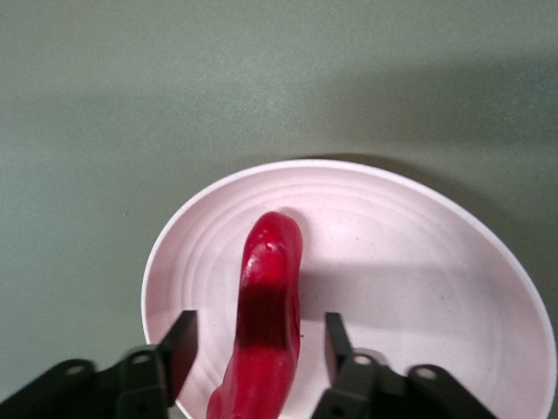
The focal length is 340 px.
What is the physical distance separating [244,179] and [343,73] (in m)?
0.063

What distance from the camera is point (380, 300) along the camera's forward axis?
17.1 centimetres

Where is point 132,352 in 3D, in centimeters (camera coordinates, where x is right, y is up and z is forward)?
(-5.1, -4.8, 11.6)

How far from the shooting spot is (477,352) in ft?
0.521

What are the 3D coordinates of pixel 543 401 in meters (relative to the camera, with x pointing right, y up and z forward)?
(0.110, -0.079, 0.142)

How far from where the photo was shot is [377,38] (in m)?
0.139

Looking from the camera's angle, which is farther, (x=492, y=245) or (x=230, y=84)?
(x=230, y=84)

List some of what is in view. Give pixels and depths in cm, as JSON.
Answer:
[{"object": "pink plate", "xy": [418, 262], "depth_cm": 15.9}, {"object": "red chili pepper", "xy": [266, 324], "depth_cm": 14.8}]

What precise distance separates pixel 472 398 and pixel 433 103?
10.9cm

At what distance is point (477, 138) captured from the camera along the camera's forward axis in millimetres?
140

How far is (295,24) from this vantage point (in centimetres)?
14.6

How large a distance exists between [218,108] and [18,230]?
179mm

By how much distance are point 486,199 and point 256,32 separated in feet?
0.412

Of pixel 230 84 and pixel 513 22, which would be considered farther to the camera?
pixel 230 84

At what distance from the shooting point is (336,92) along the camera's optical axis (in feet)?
0.491

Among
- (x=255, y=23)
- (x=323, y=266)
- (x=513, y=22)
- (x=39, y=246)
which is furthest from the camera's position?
(x=39, y=246)

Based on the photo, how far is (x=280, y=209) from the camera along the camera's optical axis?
6.65 inches

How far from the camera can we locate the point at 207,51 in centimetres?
16.0
